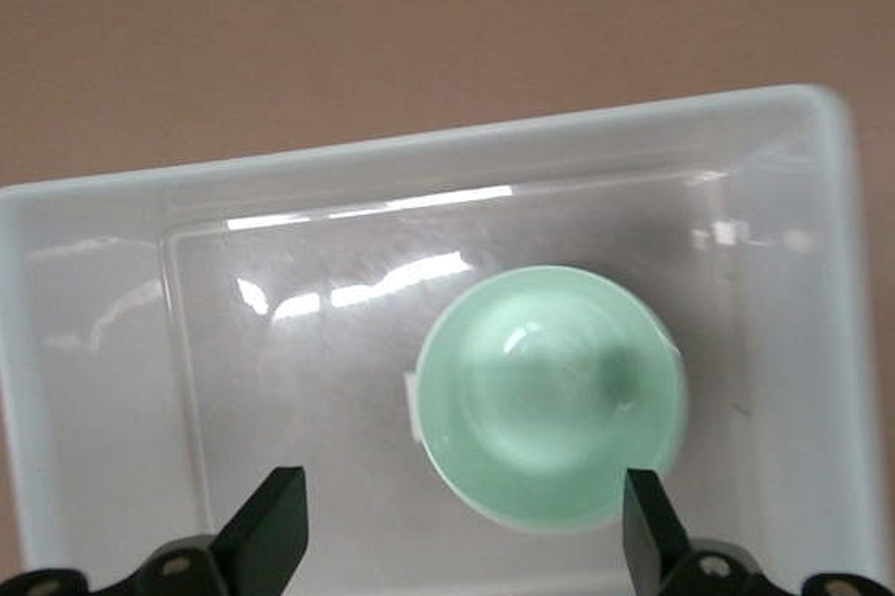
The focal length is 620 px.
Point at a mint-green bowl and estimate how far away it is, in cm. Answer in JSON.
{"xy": [550, 375], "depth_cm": 32.5}
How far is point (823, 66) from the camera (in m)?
0.314
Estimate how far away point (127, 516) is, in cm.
28.9
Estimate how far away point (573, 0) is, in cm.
31.8
